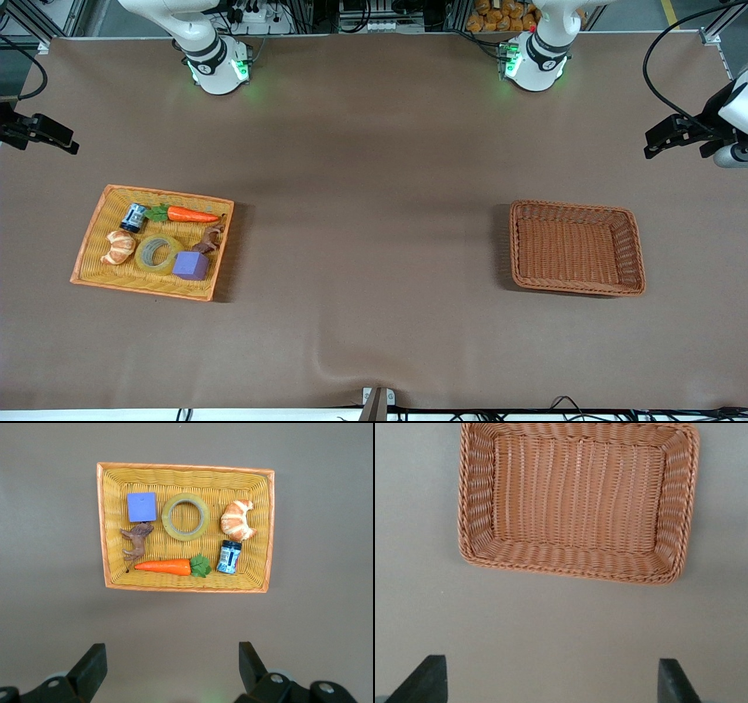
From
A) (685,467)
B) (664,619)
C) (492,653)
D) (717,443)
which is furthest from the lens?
(492,653)

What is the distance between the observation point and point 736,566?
0.58m

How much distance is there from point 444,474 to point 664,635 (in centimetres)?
46.0

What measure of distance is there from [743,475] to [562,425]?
0.972 ft

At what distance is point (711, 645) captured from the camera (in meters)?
0.62

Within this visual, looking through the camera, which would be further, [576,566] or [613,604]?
[613,604]

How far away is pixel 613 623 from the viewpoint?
2.046 feet

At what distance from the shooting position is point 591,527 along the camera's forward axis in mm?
590

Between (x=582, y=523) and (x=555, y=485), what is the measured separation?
76 mm

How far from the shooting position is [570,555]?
58.3 cm

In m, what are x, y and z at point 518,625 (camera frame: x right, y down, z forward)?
(-0.075, 0.109, 0.639)

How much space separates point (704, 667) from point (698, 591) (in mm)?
138

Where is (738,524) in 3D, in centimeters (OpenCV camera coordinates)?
(28.7, -6.2, 56.9)

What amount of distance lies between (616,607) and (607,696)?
16.7cm

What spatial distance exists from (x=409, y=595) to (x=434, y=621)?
0.203 feet

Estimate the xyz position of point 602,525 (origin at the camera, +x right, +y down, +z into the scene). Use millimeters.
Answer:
(68, -62, 587)

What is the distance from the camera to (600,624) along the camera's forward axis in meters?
0.63

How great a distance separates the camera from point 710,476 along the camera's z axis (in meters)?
0.56

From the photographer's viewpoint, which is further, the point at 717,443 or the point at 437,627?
the point at 437,627

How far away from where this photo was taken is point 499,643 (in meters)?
0.65

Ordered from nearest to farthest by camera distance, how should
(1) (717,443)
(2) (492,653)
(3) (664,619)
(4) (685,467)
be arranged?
1. (4) (685,467)
2. (1) (717,443)
3. (3) (664,619)
4. (2) (492,653)

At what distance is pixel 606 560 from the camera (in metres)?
0.58
